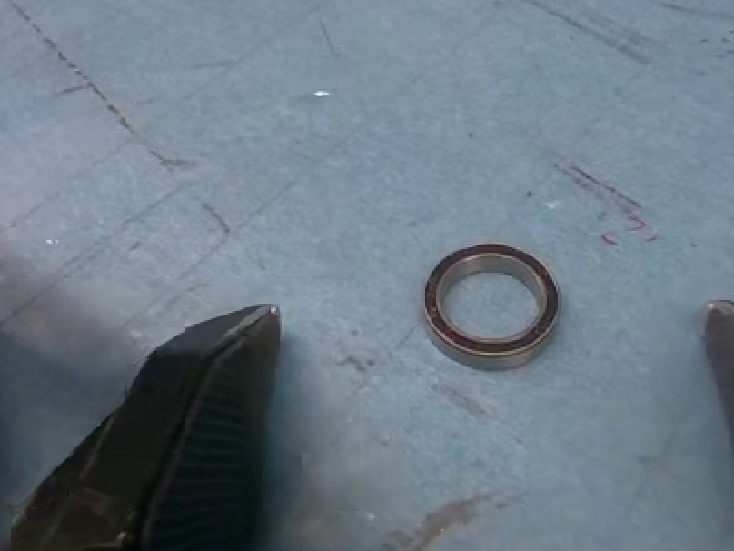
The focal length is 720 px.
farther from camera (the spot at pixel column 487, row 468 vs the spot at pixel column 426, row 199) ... the spot at pixel column 426, row 199
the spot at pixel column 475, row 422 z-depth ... 100 mm
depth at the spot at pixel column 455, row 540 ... 91 mm
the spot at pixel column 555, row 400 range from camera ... 101 mm
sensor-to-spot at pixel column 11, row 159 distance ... 143 mm
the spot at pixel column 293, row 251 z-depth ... 122 mm
